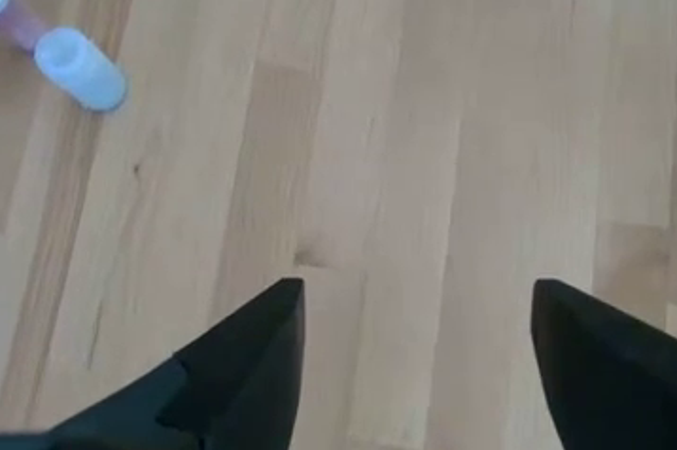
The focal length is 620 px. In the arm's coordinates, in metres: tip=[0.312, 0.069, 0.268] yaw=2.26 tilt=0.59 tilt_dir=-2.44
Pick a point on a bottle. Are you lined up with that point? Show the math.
Bottle: pixel (80, 67)
Where the gripper would land: (377, 337)
Offset right in the image ≈ -0.172 m
Offset up in the image ≈ 0.150 m
Image right, in the arm's axes = (cos(yaw), sin(yaw)) = (cos(2.26), sin(2.26)) = (-0.636, 0.772)
Image up, in the arm's axes = (-sin(yaw), cos(yaw)) = (-0.772, -0.636)
Move = offset right × image right + offset up × image up = -0.172 × (-0.636, 0.772) + 0.150 × (-0.772, -0.636) = (-0.006, -0.228) m
Goal = tip + move = (0.312, 0.069) + (-0.006, -0.228) = (0.306, -0.159) m
Length of the move = √((-0.006)² + (-0.228)²) = 0.228 m
Lined up (within 0.02 m)? 0.228 ≥ 0.02, so no
